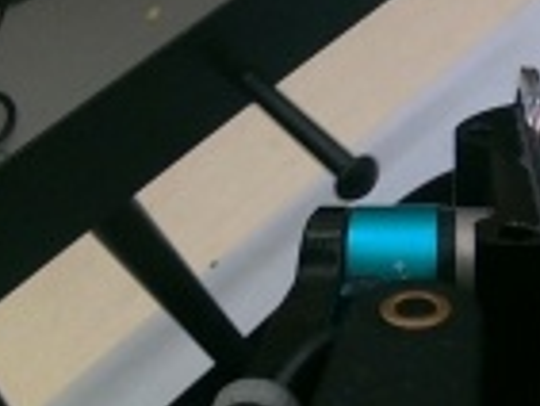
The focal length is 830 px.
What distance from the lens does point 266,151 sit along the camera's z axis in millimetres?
395

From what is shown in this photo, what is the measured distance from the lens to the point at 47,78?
146.1cm

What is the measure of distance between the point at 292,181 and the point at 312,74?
0.066 meters

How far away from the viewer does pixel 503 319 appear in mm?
81

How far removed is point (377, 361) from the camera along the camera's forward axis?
65 mm

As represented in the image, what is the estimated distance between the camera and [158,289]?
0.239 m

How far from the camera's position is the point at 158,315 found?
357 mm

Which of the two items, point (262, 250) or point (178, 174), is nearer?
point (262, 250)

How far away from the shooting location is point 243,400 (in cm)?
6.9

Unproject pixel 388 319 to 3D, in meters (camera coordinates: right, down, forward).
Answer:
(0.010, 0.010, 0.069)

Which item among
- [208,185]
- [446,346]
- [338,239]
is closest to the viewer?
[446,346]

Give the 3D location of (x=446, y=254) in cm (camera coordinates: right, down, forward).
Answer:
(1.8, 0.5, 8.5)

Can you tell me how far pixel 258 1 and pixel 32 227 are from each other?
5.7 cm

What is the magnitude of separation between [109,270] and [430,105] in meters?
0.156

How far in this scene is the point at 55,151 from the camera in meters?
0.153

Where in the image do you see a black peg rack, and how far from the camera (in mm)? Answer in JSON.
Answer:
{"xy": [216, 112], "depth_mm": 170}

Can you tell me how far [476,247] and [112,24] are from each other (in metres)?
1.469

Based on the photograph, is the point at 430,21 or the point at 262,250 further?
the point at 430,21
